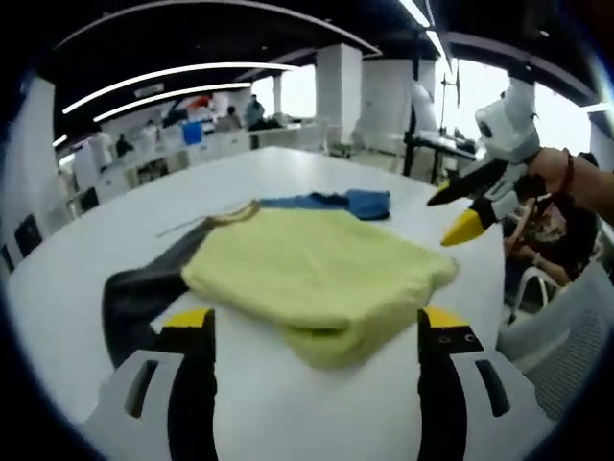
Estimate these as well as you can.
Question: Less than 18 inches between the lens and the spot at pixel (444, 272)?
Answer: yes

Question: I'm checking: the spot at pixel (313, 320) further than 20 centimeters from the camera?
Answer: no

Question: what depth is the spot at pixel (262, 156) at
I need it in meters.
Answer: Maybe 0.932 meters.

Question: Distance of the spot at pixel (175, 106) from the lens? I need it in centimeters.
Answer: 422.5 centimeters from the camera.

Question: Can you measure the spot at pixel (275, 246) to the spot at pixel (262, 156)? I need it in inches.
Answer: Roughly 29.1 inches in a straight line.

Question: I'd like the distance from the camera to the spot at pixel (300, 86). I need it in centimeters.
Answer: Somewhere near 462.9 centimeters.

